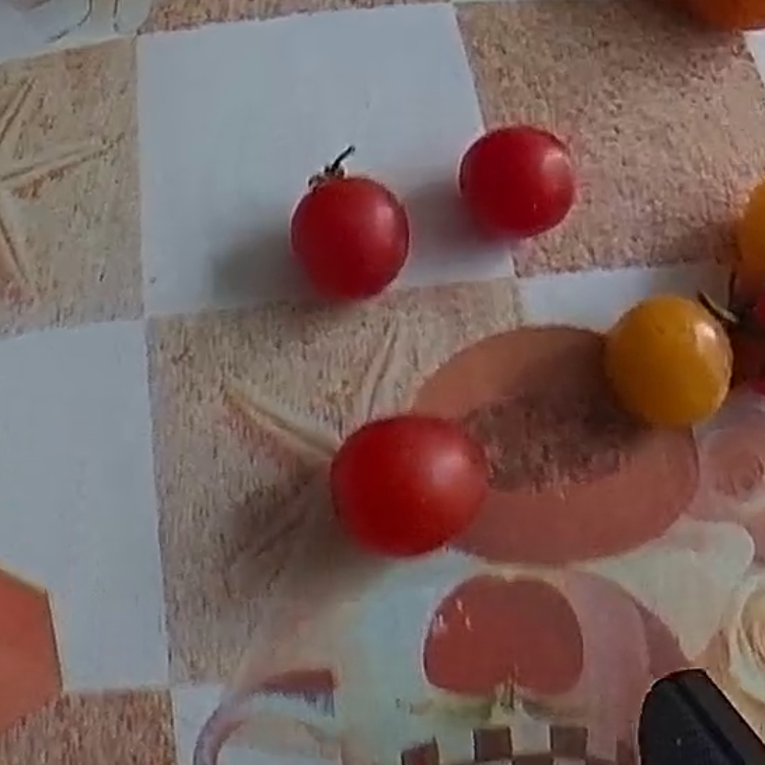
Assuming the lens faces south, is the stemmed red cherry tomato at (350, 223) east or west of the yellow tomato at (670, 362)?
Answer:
east
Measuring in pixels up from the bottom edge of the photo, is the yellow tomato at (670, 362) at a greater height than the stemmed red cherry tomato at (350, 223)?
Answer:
no
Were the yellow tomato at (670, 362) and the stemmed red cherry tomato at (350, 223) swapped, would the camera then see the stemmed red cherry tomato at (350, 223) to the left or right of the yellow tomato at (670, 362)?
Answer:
right
